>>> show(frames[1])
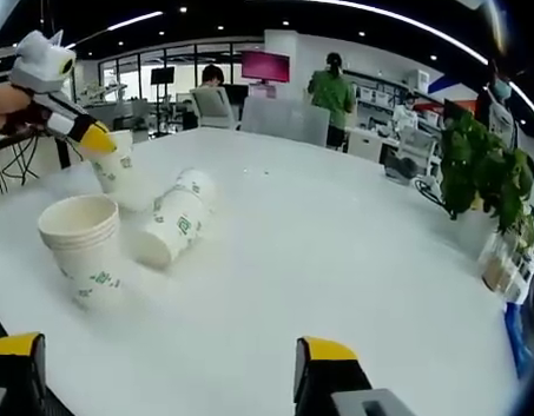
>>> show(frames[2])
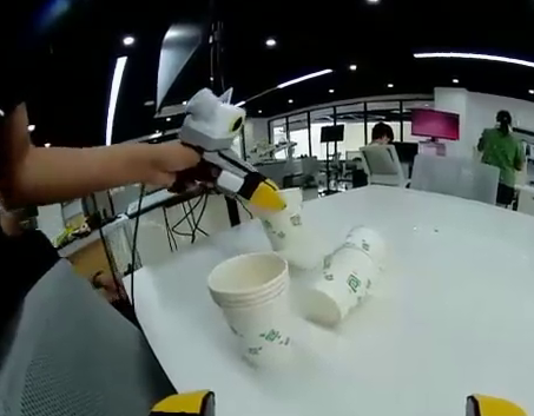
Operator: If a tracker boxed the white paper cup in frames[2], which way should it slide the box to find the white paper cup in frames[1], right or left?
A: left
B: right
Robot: A
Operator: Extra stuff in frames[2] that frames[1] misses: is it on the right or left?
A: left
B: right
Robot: A
